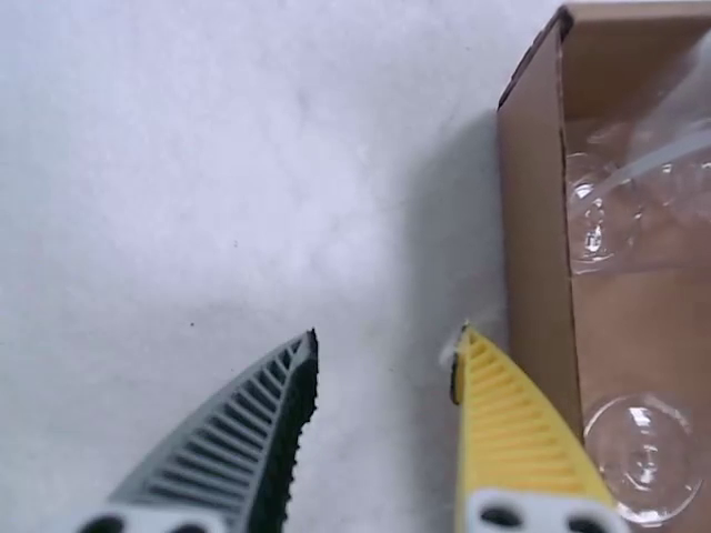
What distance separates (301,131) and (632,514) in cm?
16.2

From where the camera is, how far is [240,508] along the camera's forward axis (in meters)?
0.078

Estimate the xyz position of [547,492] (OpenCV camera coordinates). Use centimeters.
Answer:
(3.3, 3.7, 8.2)

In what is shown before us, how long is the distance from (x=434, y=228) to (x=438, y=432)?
0.220ft

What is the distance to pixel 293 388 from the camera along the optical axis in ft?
0.359

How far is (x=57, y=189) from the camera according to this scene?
6.51 inches

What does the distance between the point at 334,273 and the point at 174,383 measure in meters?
0.063

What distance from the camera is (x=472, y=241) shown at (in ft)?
0.555

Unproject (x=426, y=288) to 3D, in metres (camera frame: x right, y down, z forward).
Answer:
(0.027, 0.009, 0.168)

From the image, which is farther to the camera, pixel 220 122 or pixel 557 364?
pixel 220 122

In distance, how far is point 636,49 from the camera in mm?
133

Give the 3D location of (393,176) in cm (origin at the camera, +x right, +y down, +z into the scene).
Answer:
(1.6, -2.9, 16.9)

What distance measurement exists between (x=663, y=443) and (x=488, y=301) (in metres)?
0.070

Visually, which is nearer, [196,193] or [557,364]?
[557,364]

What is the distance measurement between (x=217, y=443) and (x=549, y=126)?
0.105 meters

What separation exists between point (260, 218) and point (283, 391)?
0.075 m

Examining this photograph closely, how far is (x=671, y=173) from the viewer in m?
0.167

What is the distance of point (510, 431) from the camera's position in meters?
0.097

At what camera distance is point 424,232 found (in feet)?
0.553

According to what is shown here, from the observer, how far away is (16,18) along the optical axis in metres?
0.168

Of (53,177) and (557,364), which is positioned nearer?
(557,364)
